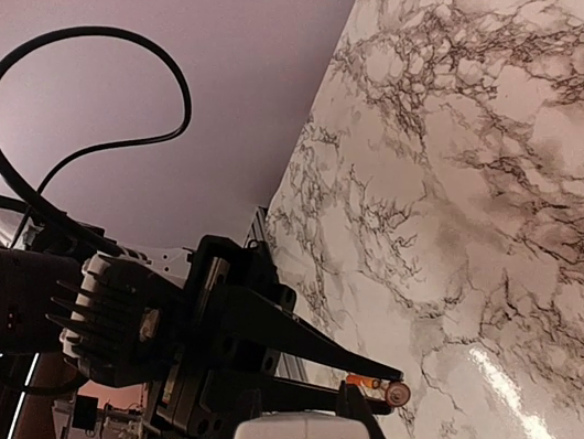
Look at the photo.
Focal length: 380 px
**Question:** Please report the distance between the lens and the spot at pixel (247, 33).
[A] 63.4cm
[B] 34.6cm
**Answer:** A

**Question:** From the camera's point of view, which is nearer: the spot at pixel (489, 387) or the spot at pixel (310, 381)?
[A] the spot at pixel (489, 387)
[B] the spot at pixel (310, 381)
**Answer:** A

**Question:** How far into the scene is the spot at pixel (36, 312), counting from the camera?
[A] 56.0cm
[B] 15.0cm
[C] 108.2cm
[D] 29.0cm
**Answer:** B

**Question:** Which is at a greater distance from the camera, the spot at pixel (324, 11) or the spot at pixel (453, 20)?
[A] the spot at pixel (324, 11)
[B] the spot at pixel (453, 20)
**Answer:** A

**Question:** Please tell me the depth of the spot at pixel (453, 132) as seen from the camera.
[A] 29.8cm
[B] 47.4cm
[C] 75.5cm
**Answer:** A

**Question:** Distance, the spot at pixel (310, 381) to the spot at pixel (324, 11)?
[A] 107.3cm
[B] 186.8cm
[C] 61.6cm
[D] 325.4cm
**Answer:** C

**Question:** I'm wondering how far the spot at pixel (247, 33) is from the spot at pixel (453, 20).
[A] 42.0cm
[B] 85.6cm
[C] 174.3cm
[D] 20.6cm
**Answer:** A

